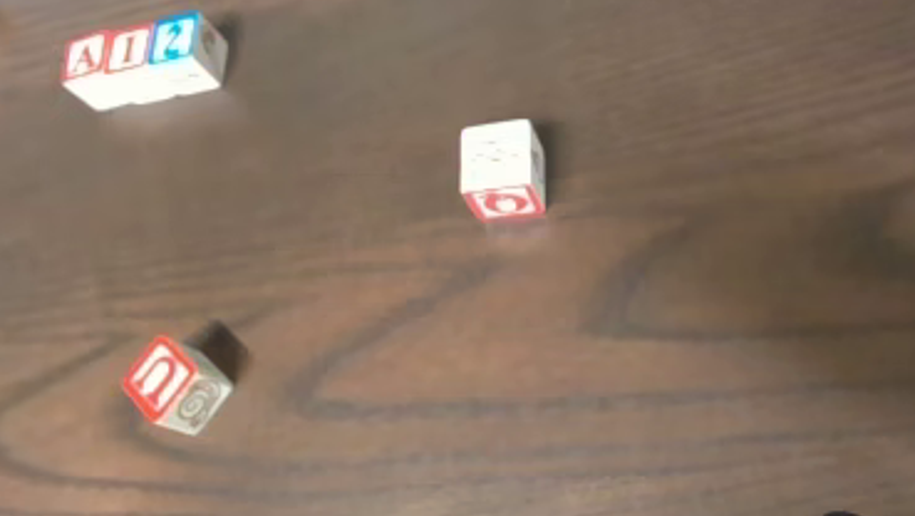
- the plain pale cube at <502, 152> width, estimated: 3.3 centimetres
